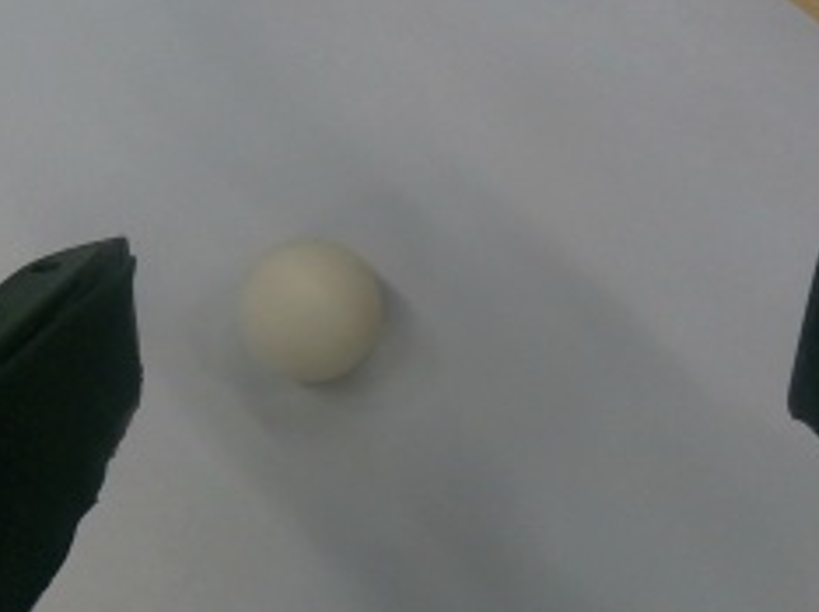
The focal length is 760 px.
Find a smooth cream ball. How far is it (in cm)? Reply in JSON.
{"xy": [309, 299], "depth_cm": 19.8}
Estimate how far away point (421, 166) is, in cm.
26.1
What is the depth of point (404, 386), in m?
0.228
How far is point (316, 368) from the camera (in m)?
0.202
